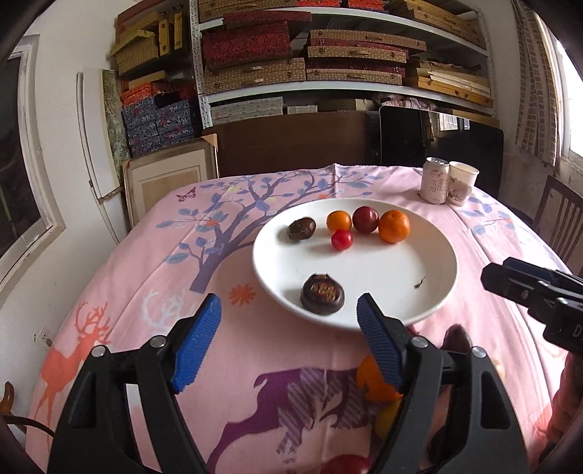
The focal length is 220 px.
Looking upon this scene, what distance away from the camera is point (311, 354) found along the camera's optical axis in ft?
0.60

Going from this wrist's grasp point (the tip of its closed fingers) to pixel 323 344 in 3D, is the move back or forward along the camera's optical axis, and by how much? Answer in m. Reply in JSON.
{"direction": "forward", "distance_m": 0.059}

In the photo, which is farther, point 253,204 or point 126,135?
point 126,135

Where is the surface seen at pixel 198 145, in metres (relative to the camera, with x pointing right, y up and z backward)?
(-0.471, 0.495, -1.037)

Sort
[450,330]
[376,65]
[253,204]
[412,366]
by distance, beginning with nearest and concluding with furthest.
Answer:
[412,366] → [450,330] → [253,204] → [376,65]

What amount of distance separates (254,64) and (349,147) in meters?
0.66

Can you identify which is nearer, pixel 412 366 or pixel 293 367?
pixel 412 366

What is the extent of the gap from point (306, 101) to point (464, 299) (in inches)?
48.65

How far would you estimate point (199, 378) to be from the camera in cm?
16.3

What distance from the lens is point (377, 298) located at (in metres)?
0.22

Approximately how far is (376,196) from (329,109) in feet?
3.00

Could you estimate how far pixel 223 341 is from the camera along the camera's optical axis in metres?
0.20

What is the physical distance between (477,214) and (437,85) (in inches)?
39.82

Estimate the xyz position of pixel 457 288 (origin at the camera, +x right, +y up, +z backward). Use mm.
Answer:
(210, -60, -215)

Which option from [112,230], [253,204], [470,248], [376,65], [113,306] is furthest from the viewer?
[112,230]

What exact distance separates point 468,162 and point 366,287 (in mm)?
1314

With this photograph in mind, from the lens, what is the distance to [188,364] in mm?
69

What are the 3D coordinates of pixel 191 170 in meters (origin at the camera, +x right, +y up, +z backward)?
(-0.519, 0.370, -1.079)

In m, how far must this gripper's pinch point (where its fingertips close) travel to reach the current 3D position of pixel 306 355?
0.09

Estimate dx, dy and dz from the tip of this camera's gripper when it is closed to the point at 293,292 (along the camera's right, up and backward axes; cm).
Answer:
(0.5, -2.1, -10.5)

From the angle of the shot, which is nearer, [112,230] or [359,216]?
[359,216]

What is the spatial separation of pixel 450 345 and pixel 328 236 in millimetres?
223

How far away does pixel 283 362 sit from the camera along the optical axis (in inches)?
6.97

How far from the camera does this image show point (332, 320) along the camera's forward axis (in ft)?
0.56

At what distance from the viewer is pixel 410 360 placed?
0.06m

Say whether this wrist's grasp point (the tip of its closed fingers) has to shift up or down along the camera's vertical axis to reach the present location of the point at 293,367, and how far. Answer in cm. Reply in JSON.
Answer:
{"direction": "down", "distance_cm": 7.6}

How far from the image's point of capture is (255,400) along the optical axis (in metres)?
0.15
